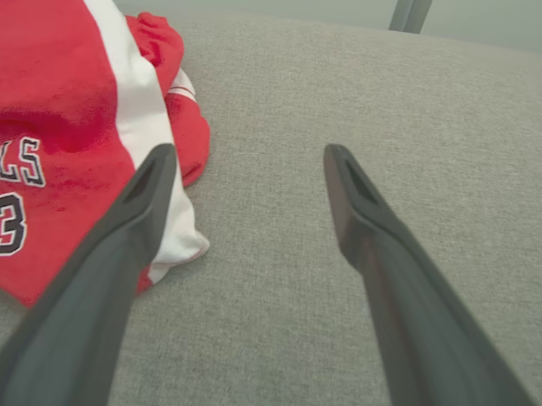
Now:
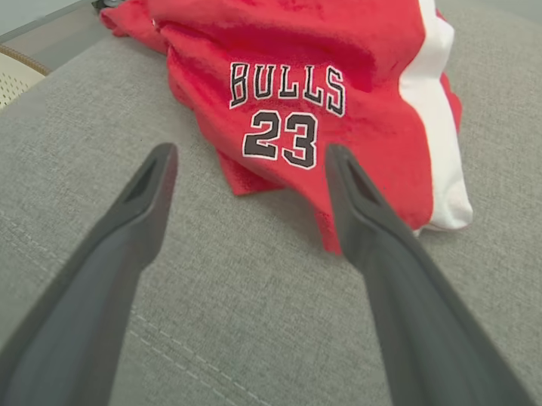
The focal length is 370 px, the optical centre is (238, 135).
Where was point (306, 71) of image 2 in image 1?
[0, 149]
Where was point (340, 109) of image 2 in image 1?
[39, 180]
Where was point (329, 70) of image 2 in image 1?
[24, 142]
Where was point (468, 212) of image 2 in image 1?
[195, 238]
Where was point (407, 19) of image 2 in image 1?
[93, 70]
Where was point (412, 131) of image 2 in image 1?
[125, 177]
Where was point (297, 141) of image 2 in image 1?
[6, 225]
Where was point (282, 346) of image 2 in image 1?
out of view
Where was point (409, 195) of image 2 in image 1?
hidden
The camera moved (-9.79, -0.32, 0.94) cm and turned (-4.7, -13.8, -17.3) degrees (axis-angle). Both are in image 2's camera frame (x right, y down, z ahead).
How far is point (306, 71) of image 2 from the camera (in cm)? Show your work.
In image 1: (0, 149)
Lens distortion: small
Without the rotation = (0, 149) rotated by (4.7, 13.8, 17.3) degrees = (119, 68)
Parallax in x = 119 − 306 = -187 px
Pixels from centre = 119 − 238 = -119 px
Depth = (focal length × move right − pixels from centre × move ahead) ÷ parallax = (370 × (-9.79) − (-119) × 0.94) ÷ (-187) = (-3622.3 − (-111.86)) ÷ (-187) = -3510.44 ÷ (-187) = 18.8 cm
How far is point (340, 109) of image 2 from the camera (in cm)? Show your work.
In image 1: (39, 180)
Lens distortion: small
Without the rotation = (39, 180) rotated by (4.7, 13.8, 17.3) degrees = (142, 104)
Parallax in x = 142 − 340 = -198 px
Pixels from centre = 142 − 238 = -96 px
Depth = (focal length × move right − pixels from centre × move ahead) ÷ parallax = (370 × (-9.79) − (-96) × 0.94) ÷ (-198) = (-3622.3 − (-90.24)) ÷ (-198) = -3532.06 ÷ (-198) = 17.8 cm
